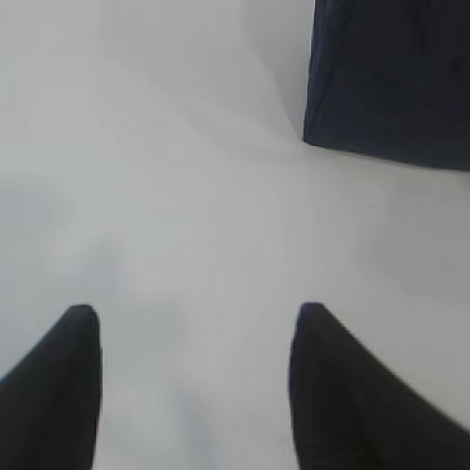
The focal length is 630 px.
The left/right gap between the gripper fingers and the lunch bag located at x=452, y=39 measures 12 cm to the right.
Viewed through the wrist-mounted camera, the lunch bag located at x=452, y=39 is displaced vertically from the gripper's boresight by 3 cm up.
